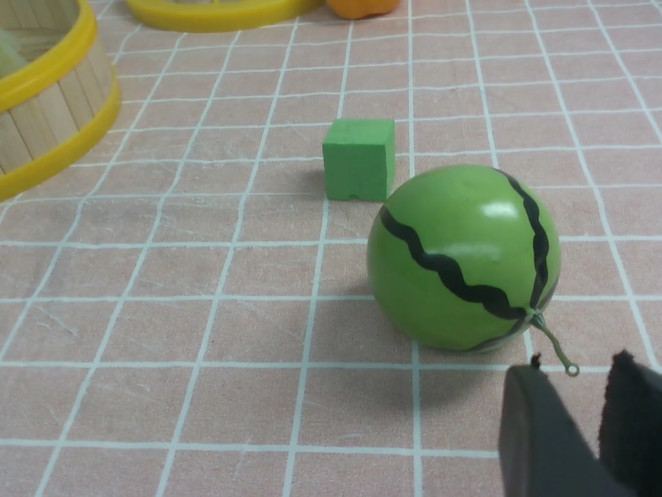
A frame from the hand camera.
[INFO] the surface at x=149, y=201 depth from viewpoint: 38.0 centimeters.
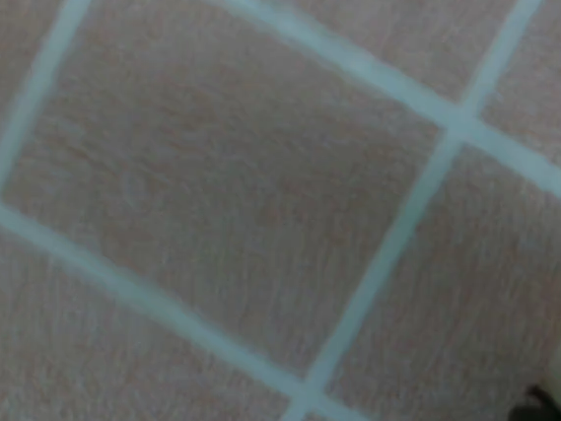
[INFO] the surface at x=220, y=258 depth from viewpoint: 12.6 centimeters.
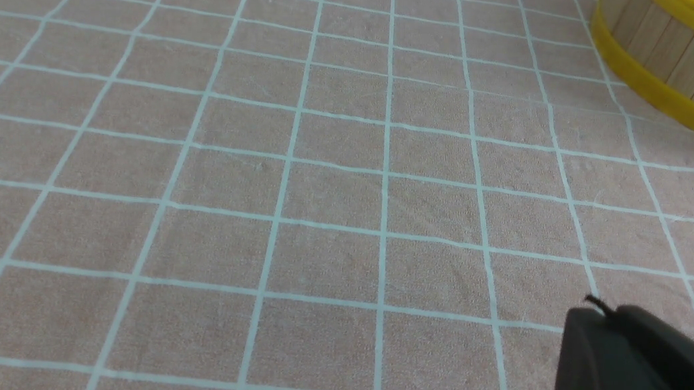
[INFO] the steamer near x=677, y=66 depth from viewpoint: 36.2 centimeters.
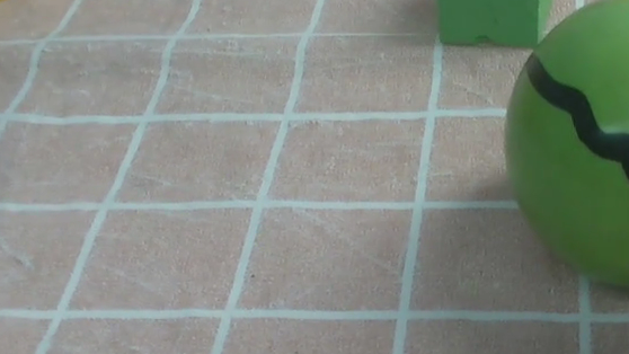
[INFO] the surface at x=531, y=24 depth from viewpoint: 33.8 centimeters.
